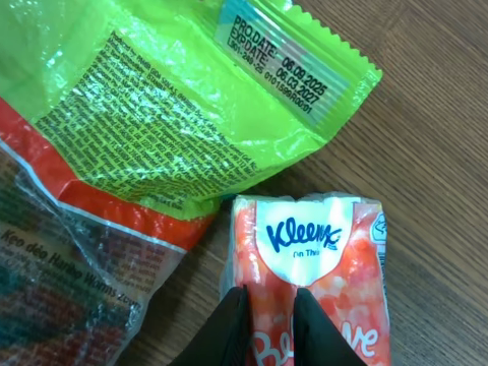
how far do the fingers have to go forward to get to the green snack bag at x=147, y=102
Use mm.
Roughly 26 millimetres.
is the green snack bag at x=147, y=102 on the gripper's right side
No
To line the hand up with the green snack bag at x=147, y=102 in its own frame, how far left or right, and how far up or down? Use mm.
Left: 36 millimetres; up: 52 millimetres.
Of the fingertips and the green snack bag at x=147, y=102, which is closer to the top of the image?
The green snack bag at x=147, y=102.
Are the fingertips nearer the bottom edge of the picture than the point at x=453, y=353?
No.
